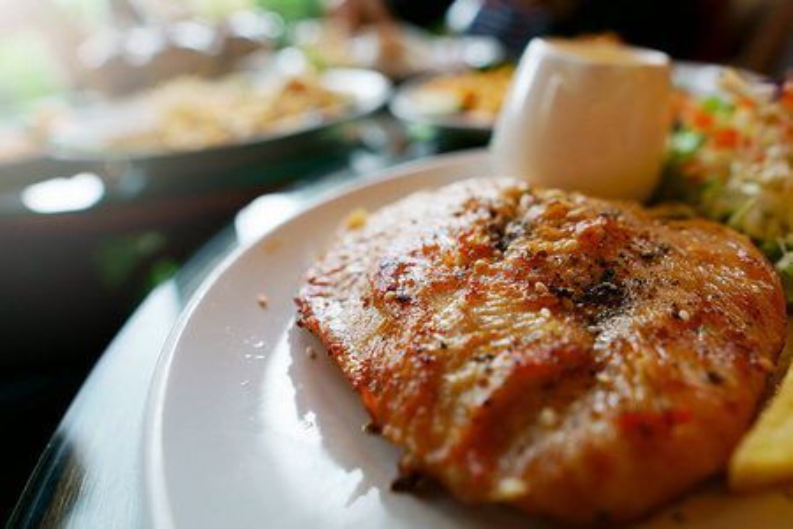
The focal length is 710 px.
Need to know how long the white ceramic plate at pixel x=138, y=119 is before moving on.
Around 211 mm, longest side.
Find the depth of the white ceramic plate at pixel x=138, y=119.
I'd say 449 mm.
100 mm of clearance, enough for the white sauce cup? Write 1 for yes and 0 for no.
1
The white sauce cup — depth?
The depth is 274 mm.
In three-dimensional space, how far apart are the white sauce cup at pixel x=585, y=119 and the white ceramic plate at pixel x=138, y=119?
Just about 296 mm.
